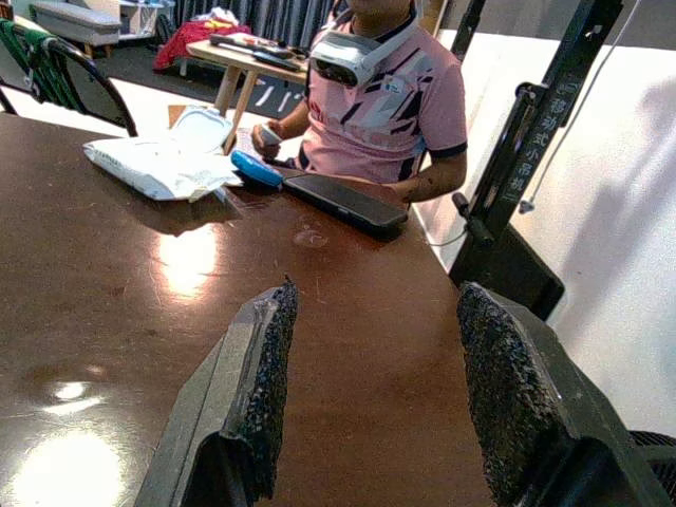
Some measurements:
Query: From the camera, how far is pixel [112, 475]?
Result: around 7.9 inches
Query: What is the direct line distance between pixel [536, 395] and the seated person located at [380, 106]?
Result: around 35.5 inches
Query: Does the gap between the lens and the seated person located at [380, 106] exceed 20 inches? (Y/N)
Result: Y
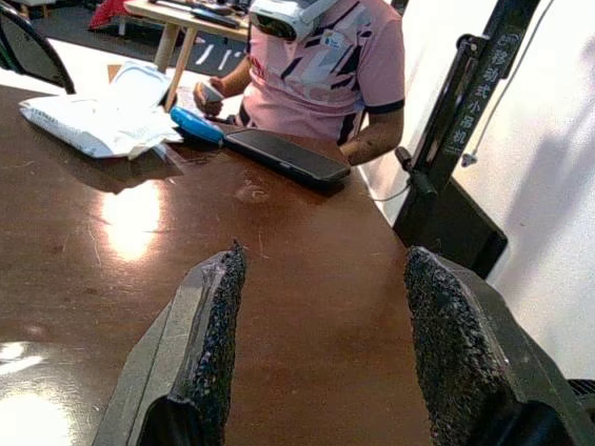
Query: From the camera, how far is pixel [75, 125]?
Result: around 16.7 inches
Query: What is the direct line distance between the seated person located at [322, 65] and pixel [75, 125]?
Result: around 23.4 inches
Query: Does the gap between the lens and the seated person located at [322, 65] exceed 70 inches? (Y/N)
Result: N
